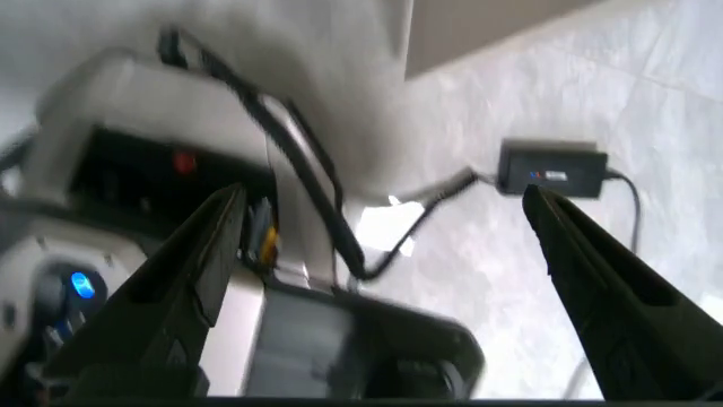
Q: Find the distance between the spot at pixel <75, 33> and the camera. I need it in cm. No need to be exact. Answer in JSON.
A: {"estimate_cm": 73}
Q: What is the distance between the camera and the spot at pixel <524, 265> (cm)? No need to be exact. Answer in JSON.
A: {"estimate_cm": 88}
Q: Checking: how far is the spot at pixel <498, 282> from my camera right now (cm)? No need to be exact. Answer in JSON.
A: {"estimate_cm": 90}
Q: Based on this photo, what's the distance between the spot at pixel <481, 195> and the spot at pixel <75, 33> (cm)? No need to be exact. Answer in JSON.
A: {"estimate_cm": 88}
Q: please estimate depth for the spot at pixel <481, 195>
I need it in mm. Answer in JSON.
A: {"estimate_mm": 825}
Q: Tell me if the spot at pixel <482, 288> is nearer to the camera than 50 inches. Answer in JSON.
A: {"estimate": true}
